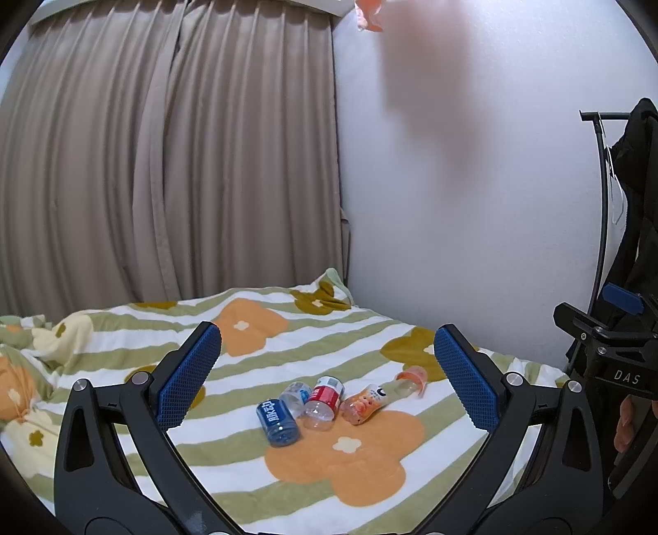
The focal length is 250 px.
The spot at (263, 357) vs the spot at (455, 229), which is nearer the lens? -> The spot at (263, 357).
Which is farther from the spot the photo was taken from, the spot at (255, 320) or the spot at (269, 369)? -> The spot at (255, 320).
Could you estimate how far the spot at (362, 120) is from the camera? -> 106.2 centimetres.
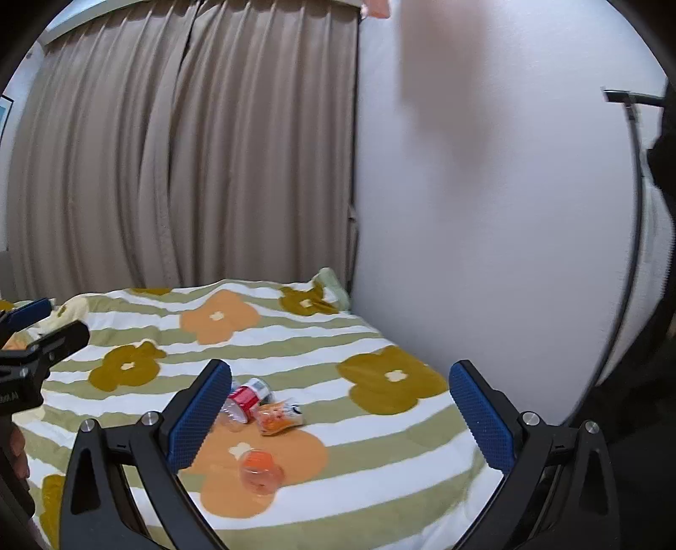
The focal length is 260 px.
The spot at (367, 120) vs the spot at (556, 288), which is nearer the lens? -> The spot at (556, 288).
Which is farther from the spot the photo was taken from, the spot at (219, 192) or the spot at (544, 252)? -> The spot at (219, 192).
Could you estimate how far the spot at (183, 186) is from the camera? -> 89.2 centimetres.
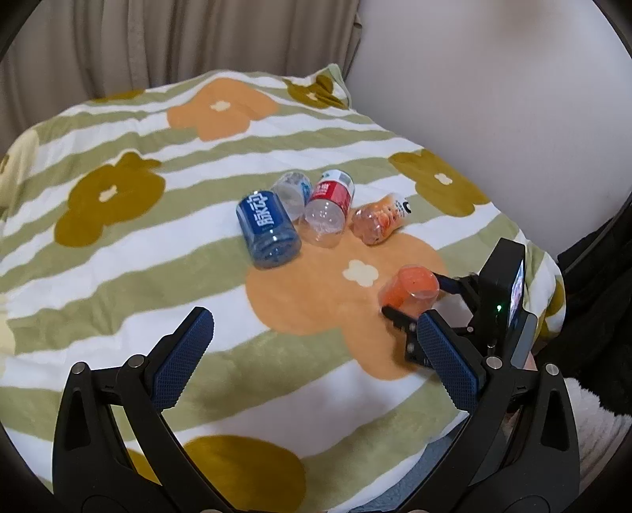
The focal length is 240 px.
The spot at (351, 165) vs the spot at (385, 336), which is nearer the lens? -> The spot at (385, 336).
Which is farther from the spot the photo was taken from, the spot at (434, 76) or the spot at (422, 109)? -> The spot at (422, 109).
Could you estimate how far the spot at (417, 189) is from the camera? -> 51.4 centimetres.
